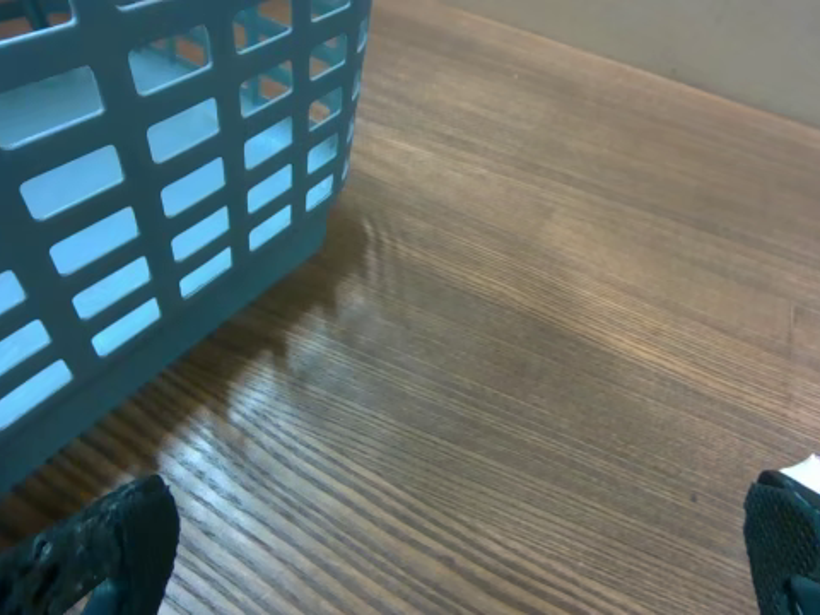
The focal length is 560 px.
What forward distance along the tool axis separates the fingertips from the basket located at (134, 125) (inches)?
roughly 3.5 inches

Operator question: how far should I jog the arm left/right and up/down to center on the basket (inches)?
3.6 inches to the left, then 2.0 inches up

